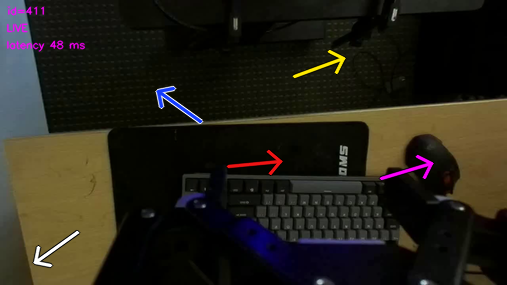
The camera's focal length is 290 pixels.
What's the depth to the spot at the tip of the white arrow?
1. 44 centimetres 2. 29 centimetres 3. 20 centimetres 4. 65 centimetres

1.

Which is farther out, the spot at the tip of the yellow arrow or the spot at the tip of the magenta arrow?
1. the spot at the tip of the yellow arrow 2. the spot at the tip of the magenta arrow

1.

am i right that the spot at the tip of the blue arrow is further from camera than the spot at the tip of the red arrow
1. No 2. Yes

2.

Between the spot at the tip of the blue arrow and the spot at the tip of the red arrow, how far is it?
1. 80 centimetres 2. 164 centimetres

1.

